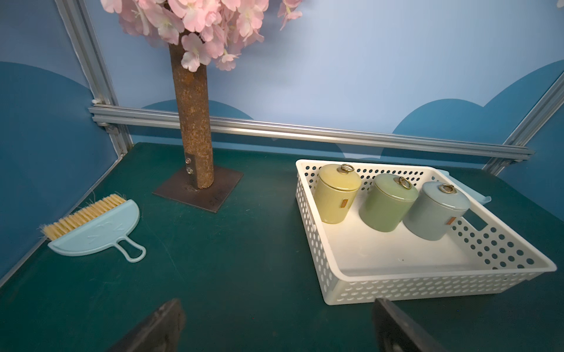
[request] Compared with the surface at (167,215), is the surface at (221,127) farther from the camera?
1. Yes
2. No
[reply] 1.
[request] Which is further into the scene, the surface at (367,209) or the surface at (247,140)?
1. the surface at (367,209)
2. the surface at (247,140)
[reply] 2.
[request] Estimate the distance from the camera to the surface at (54,234).
1. 45.9 cm
2. 29.4 cm
3. 111.7 cm
4. 71.6 cm
[reply] 2.
[request] What's the distance from my viewpoint to the surface at (505,81)?
1. 165.5 cm
2. 94.6 cm
3. 30.9 cm
4. 54.0 cm
[reply] 4.
[request] Depth estimate for the surface at (501,21), please.
1. 46.0 cm
2. 165.2 cm
3. 87.1 cm
4. 313.1 cm
[reply] 1.
[request] The surface at (221,127) to the surface at (247,140), how far?
1. 8.9 cm
2. 12.7 cm
[reply] 1.
[request] Could you work out the distance between the surface at (54,234) and the surface at (167,215)?
1. 15.0 cm
2. 25.9 cm
[reply] 1.
